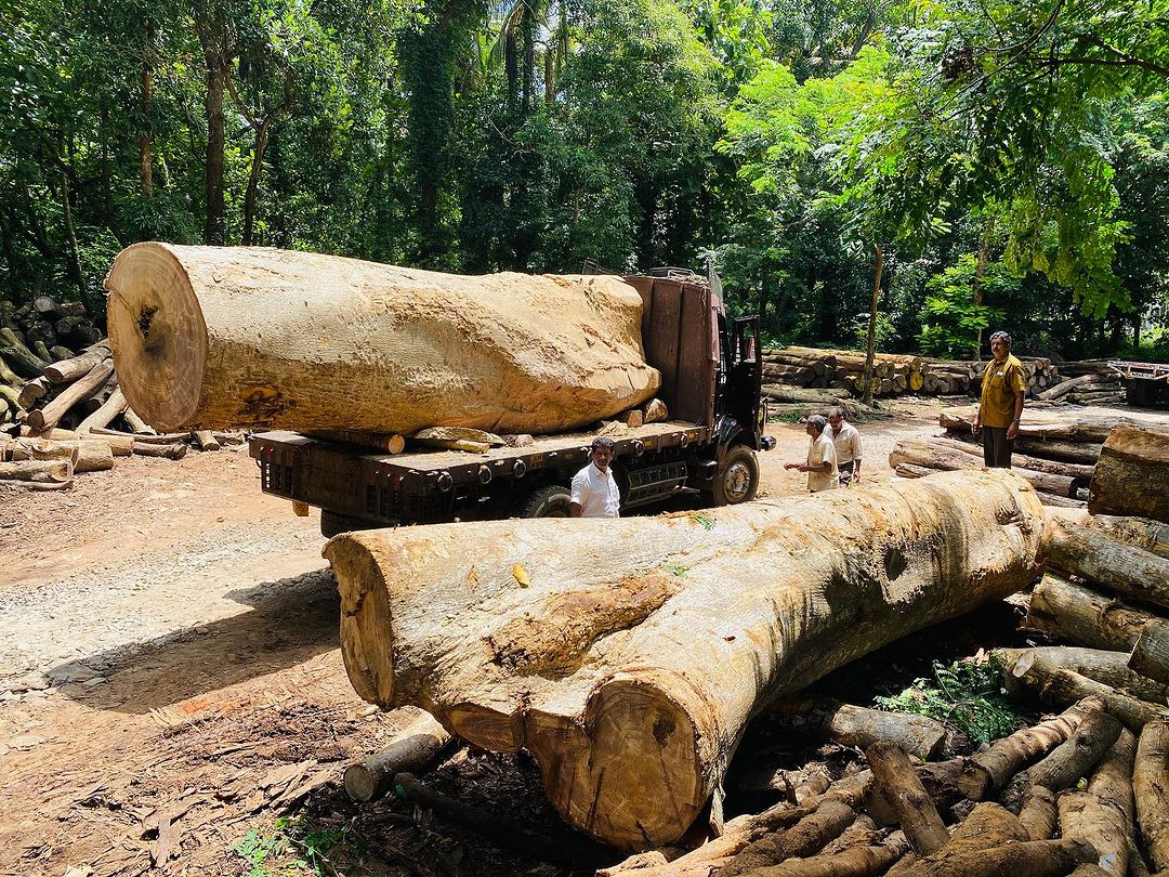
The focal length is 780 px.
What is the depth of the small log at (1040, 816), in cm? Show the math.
Endpoints: (1038, 785), (1038, 840)
True span ≈ 20.4 cm
Apparent span = 840 − 785 = 55 px
Distance = focal length × true span / apparent span = 780 × 20.4 / 55 = 289.3 cm
